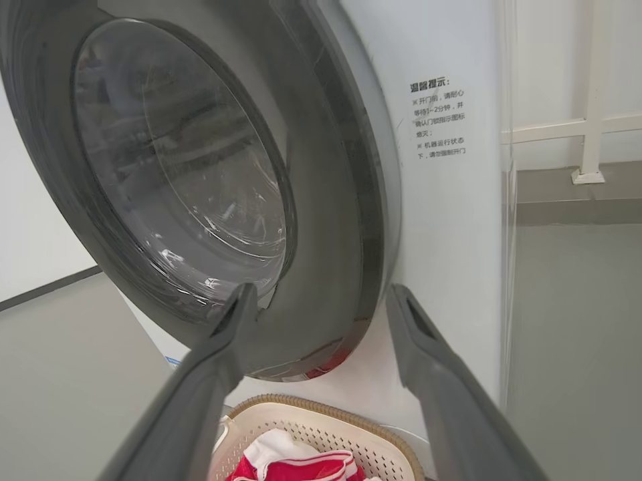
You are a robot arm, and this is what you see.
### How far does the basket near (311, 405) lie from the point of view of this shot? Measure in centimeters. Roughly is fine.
45

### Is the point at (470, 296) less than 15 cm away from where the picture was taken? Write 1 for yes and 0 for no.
0

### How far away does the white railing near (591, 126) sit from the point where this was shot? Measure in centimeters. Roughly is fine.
96

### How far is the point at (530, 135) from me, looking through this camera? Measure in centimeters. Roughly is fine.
104

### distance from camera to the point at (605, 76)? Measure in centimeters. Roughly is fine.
90

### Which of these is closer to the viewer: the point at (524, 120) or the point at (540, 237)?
point at (540, 237)

